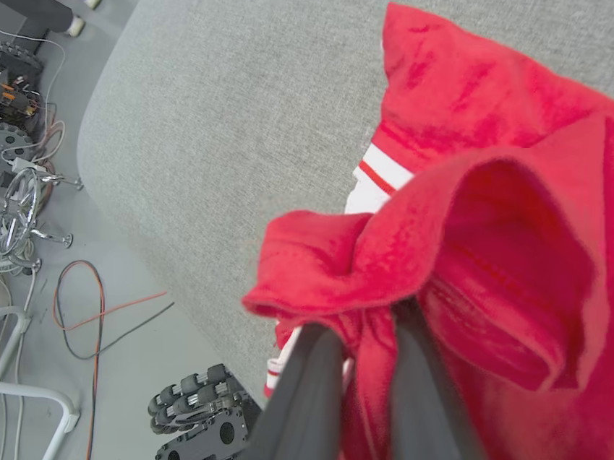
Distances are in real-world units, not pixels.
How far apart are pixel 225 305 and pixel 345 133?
12.0 cm

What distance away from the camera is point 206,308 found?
22.6cm

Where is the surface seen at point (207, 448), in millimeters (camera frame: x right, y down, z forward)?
(-126, 279, 474)

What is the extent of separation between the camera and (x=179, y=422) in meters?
0.502

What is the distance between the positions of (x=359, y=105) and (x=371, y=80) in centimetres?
1.4

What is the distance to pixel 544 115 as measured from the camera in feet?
0.353

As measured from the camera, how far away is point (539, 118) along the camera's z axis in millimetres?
108

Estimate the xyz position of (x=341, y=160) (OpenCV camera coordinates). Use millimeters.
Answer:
(18, -35, 179)

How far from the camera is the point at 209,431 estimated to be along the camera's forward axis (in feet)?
1.587

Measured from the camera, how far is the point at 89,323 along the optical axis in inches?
43.10

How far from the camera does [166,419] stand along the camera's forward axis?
0.500 metres

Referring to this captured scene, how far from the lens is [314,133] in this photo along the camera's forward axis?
19.3 centimetres

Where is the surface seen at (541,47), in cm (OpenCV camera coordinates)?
(9.2, -7.3, 12.8)

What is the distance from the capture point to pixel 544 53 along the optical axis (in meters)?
0.127

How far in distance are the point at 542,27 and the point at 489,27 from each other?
2.2cm

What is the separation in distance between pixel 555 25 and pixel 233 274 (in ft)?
0.647
